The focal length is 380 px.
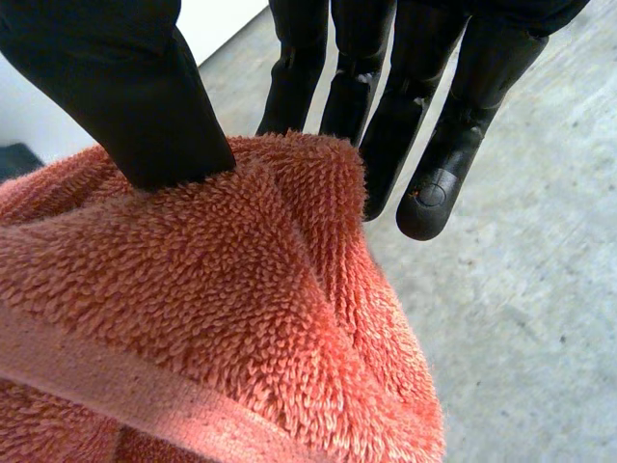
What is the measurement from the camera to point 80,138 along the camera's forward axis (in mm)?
894

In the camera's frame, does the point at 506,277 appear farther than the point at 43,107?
No

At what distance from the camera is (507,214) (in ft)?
2.225

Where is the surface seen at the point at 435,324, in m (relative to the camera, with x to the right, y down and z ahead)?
(0.229, 0.169, 0.667)

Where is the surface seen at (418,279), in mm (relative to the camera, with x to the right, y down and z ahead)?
(207, 93, 692)

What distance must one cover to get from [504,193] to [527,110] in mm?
171

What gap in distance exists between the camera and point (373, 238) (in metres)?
0.730

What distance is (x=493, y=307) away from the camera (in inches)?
25.56

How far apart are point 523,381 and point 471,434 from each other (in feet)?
0.397

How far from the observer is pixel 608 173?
2.136 feet

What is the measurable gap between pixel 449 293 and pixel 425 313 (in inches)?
2.15

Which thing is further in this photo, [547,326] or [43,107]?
[43,107]

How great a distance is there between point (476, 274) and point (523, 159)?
231 millimetres

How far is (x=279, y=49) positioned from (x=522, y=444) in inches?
35.99

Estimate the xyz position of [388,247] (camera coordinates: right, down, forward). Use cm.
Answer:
(15.8, 3.6, 72.0)

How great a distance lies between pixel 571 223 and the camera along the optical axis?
64.8 cm

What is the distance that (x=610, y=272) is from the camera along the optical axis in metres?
0.617

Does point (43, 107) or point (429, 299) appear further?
point (43, 107)

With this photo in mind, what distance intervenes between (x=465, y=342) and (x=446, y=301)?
7.5cm

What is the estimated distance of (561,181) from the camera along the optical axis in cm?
66.7

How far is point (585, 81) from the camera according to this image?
69.7cm
